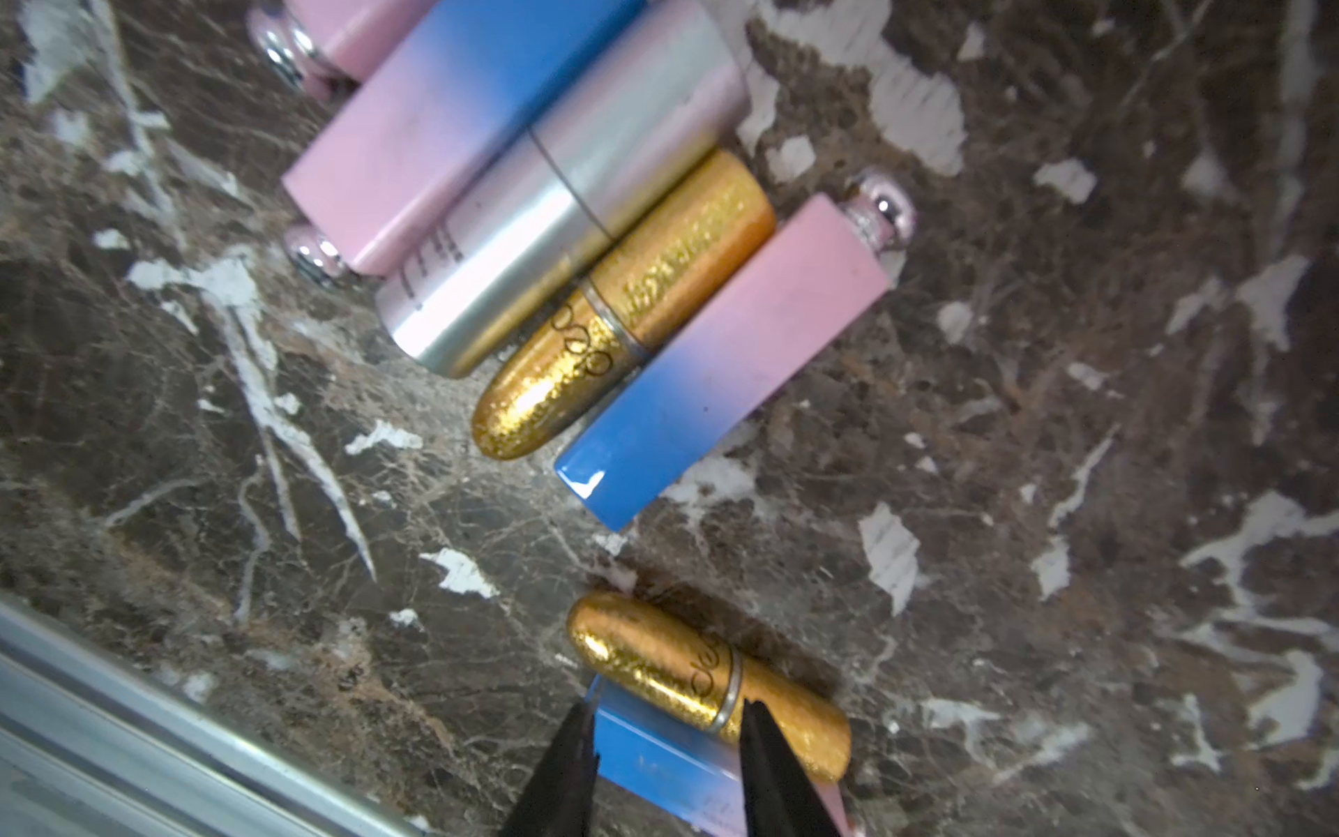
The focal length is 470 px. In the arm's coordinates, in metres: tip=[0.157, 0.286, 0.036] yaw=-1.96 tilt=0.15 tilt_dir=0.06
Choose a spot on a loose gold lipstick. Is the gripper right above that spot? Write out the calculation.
Loose gold lipstick: pixel (674, 667)
Where the gripper would land: (672, 626)
Offset right in the picture ≈ 0.000 m
Offset up in the picture ≈ -0.006 m
Picture right, in the arm's axes = (cos(yaw), sin(yaw)) = (cos(-1.96), sin(-1.96)) = (-0.379, -0.925)
Picture up, in the arm's axes = (-sin(yaw), cos(yaw)) = (0.925, -0.379)
Move = offset right × picture right + offset up × picture up = 0.000 × (-0.379, -0.925) + (-0.006) × (0.925, -0.379) = (-0.006, 0.002) m
Goal = tip + move = (0.157, 0.286) + (-0.006, 0.002) = (0.151, 0.288) m
Length of the move = √((-0.006)² + 0.002²) = 0.006 m
Lined up (within 0.02 m)? 0.006 < 0.02, so yes
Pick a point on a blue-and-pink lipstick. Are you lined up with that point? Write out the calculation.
Blue-and-pink lipstick: pixel (653, 768)
Where the gripper would land: (672, 626)
Offset right in the picture ≈ -0.004 m
Offset up in the picture ≈ -0.032 m
Picture right, in the arm's axes = (cos(yaw), sin(yaw)) = (cos(-1.96), sin(-1.96)) = (-0.379, -0.925)
Picture up, in the arm's axes = (-sin(yaw), cos(yaw)) = (0.925, -0.379)
Move = offset right × picture right + offset up × picture up = -0.004 × (-0.379, -0.925) + (-0.032) × (0.925, -0.379) = (-0.028, 0.016) m
Goal = tip + move = (0.157, 0.286) + (-0.028, 0.016) = (0.129, 0.302) m
Length of the move = √((-0.028)² + 0.016²) = 0.032 m
Lined up (within 0.02 m)? 0.032 ≥ 0.02, so no
